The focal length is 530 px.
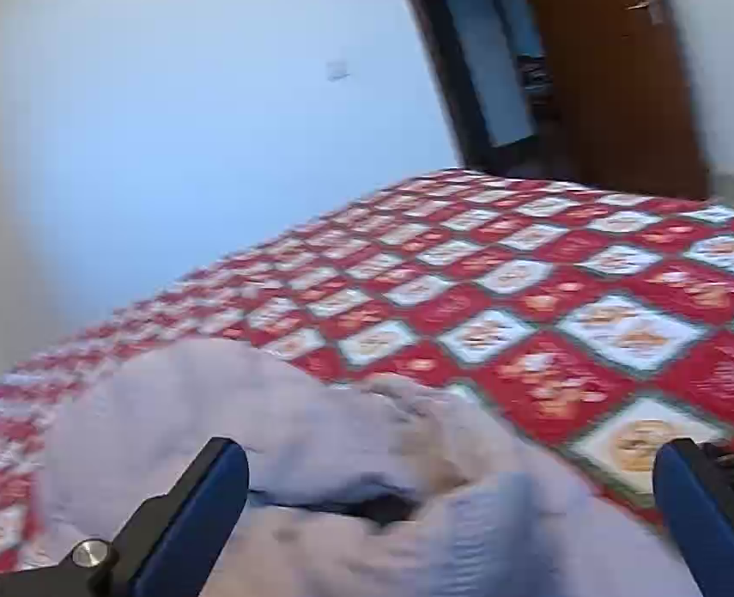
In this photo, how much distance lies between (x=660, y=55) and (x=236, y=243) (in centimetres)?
208.4

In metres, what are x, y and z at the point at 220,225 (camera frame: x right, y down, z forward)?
(-0.652, -0.315, 2.253)

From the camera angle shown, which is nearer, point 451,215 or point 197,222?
point 451,215

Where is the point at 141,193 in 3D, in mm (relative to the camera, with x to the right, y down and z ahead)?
(-988, -441, 2110)

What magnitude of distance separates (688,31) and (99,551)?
2.52 meters

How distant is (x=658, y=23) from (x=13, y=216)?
2.93 m

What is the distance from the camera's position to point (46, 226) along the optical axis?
1.99 metres

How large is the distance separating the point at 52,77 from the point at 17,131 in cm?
27.2

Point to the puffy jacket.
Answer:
(357, 525)

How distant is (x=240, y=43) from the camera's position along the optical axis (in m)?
2.09

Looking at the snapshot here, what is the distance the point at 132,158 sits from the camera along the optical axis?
2064 millimetres

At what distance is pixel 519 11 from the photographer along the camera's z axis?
3.99 metres

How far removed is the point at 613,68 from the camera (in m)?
2.25

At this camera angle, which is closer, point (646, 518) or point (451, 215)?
point (646, 518)

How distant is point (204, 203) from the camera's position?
2.21 m

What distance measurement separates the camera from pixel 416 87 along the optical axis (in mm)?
2374

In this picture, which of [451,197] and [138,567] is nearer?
[138,567]

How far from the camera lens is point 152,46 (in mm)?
1968
